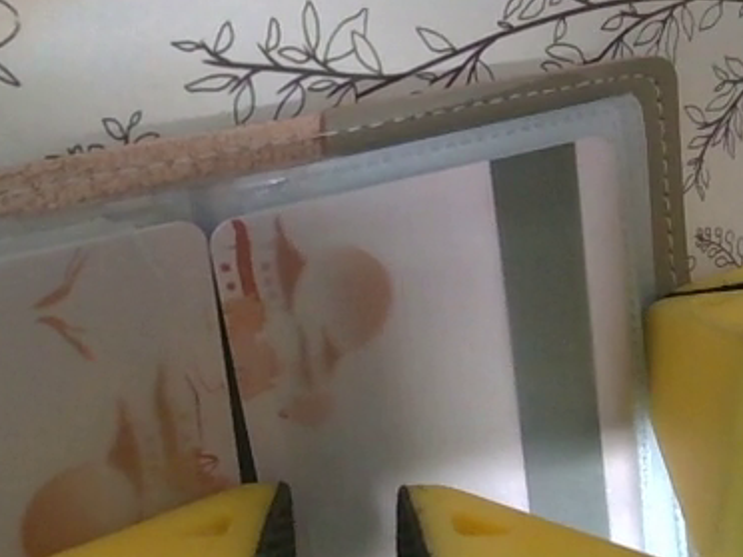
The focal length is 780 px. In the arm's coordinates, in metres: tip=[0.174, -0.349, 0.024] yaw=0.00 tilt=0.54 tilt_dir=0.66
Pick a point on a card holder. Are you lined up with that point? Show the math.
Card holder: pixel (660, 164)
Where the gripper would land: (330, 505)
Error right in the picture ≈ 0.056 m
Error up in the picture ≈ 0.040 m
Picture right, in the arm's axes = (cos(yaw), sin(yaw)) = (cos(0.00), sin(0.00)) = (1.000, 0.000)
Picture up, in the arm's axes = (-sin(yaw), cos(yaw)) = (0.000, 1.000)
Move = error right × picture right + error up × picture up = 0.056 × (1.000, 0.000) + 0.040 × (0.000, 1.000) = (0.056, 0.040) m
New position = tip + move = (0.174, -0.349) + (0.056, 0.040) = (0.230, -0.309) m
Length of the move = √(0.056² + 0.040²) = 0.069 m
Lined up (within 0.02 m)? 0.069 ≥ 0.02, so no
